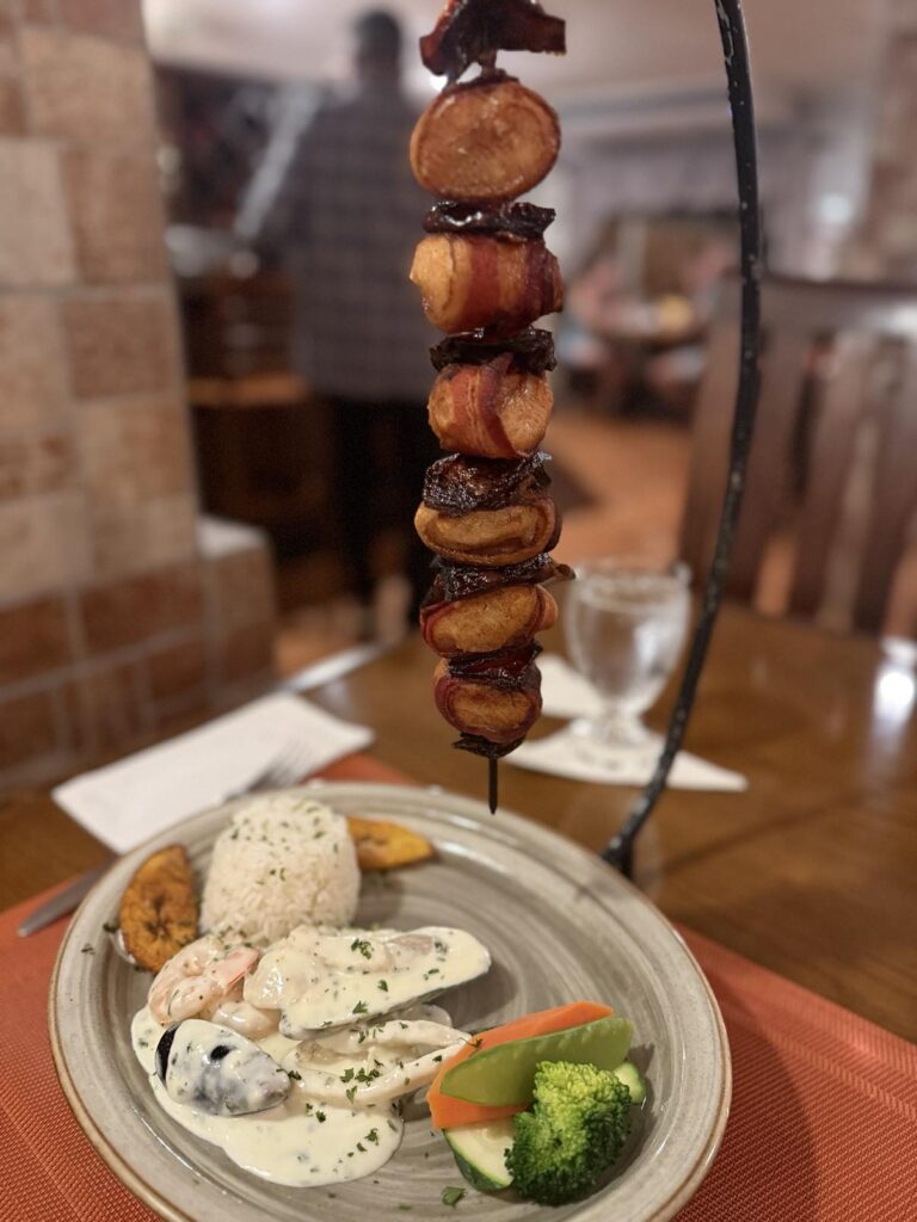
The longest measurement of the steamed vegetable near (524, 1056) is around seven centimetres.
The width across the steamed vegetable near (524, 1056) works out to two centimetres.
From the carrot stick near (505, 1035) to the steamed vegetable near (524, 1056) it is two centimetres.
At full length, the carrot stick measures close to seven centimetres.
